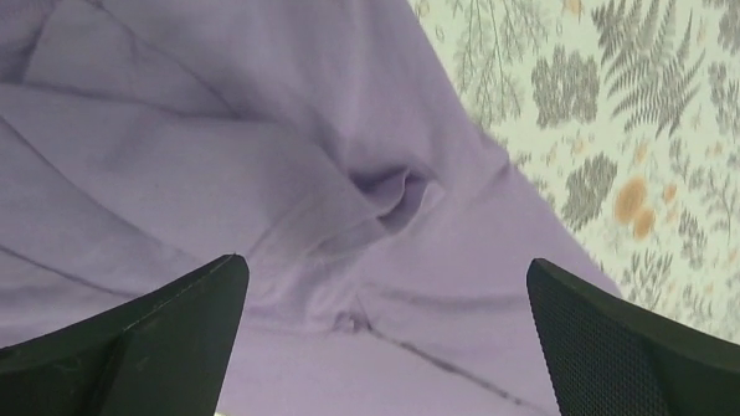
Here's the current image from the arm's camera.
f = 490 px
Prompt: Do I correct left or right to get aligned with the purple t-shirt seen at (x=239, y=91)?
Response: Left.

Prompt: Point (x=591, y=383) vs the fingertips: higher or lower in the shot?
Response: Lower.

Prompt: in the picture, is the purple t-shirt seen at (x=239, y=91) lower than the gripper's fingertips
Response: No.

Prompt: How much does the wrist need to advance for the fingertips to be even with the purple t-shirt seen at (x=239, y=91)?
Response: Around 9.6 cm.

